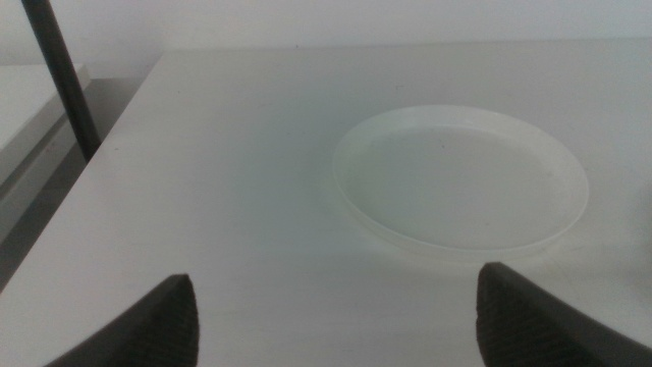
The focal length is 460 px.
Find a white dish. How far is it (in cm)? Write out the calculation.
Position in the image: (460, 184)
Endpoints: (334, 155), (585, 207)
Size in the image = sqrt((585 - 334)^2 + (207 - 155)^2) = 256 px
Physical size: about 19.1 cm
Depth = focal length * physical size / size in the image = 460 * 19.1 / 256 = 34.3 cm
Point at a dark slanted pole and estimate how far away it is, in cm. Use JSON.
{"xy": [61, 73], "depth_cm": 38.2}
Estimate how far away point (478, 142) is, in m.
0.414
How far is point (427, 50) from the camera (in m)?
0.598
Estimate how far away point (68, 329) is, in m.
0.271
